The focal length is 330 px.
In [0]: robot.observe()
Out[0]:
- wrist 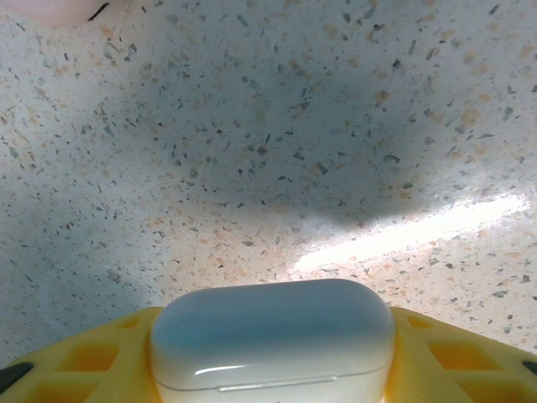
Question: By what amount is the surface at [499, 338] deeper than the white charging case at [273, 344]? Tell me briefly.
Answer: Approximately 5.7 cm.

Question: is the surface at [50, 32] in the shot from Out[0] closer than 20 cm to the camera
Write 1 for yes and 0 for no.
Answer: 1

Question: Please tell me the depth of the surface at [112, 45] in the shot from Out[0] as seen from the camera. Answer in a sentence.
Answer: It's roughly 10.6 cm from the lens.

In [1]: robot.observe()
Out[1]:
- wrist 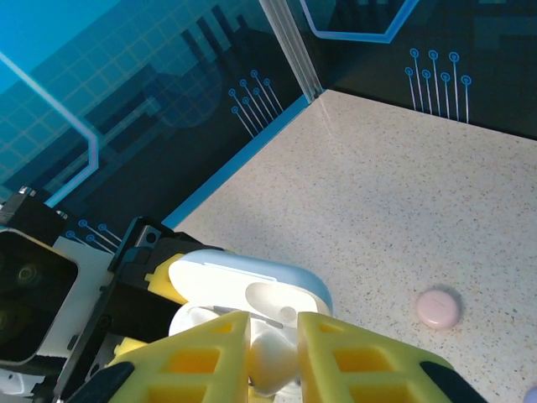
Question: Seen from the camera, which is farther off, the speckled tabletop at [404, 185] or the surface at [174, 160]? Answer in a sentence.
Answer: The surface at [174, 160] is more distant.

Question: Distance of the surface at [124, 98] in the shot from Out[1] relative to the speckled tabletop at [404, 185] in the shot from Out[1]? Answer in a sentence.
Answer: I get 57.9 cm.

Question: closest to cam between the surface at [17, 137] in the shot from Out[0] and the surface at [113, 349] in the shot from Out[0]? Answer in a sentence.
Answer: The surface at [113, 349] in the shot from Out[0] sits closer.

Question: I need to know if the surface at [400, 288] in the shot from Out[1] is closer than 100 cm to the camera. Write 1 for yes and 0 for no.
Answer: 1

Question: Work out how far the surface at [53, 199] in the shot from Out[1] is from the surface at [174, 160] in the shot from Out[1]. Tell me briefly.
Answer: ~27.0 cm

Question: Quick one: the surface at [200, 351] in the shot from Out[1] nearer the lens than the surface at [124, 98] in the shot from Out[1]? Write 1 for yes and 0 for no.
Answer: 1

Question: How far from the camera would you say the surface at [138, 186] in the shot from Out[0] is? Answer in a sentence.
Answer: The camera is 13.3 cm from the surface at [138, 186] in the shot from Out[0].

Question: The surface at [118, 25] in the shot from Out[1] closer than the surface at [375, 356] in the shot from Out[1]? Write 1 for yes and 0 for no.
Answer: 0

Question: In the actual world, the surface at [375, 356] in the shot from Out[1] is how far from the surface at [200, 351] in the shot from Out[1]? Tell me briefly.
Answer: ~3.8 cm

